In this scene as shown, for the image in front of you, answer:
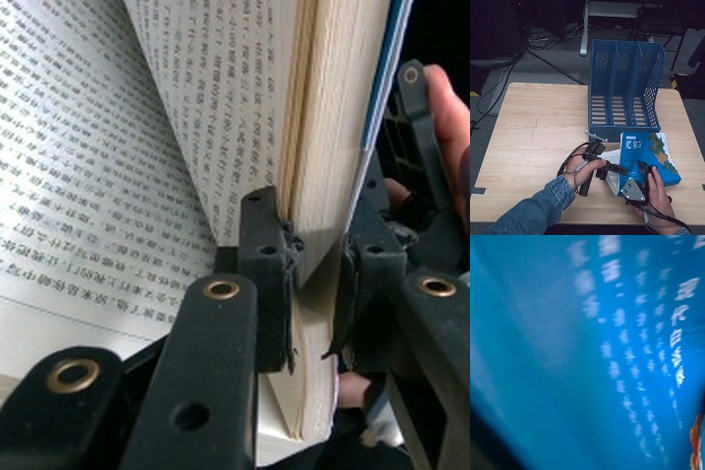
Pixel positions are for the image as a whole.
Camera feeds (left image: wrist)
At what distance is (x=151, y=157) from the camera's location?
0.221 m

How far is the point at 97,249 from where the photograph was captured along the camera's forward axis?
182mm

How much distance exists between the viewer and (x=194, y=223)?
221 millimetres

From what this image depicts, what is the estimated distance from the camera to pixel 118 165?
0.206m

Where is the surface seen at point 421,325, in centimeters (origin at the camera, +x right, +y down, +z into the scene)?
(3.1, 1.5, 6.8)

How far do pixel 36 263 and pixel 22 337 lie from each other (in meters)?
0.031

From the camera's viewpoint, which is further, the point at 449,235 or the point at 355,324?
the point at 449,235

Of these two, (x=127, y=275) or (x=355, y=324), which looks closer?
(x=355, y=324)

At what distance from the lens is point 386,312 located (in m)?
0.085

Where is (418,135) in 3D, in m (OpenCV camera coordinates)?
(0.070, -0.038, 0.156)

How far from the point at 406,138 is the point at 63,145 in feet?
0.470

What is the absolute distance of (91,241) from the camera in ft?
0.597

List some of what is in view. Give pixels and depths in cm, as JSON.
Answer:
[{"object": "open pages", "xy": [4, 147], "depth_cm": 17.1}]

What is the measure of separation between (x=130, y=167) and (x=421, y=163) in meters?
0.133

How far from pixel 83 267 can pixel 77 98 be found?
8.1cm

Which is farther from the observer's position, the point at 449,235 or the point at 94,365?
the point at 449,235

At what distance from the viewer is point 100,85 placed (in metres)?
0.215

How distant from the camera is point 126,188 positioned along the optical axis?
204 millimetres
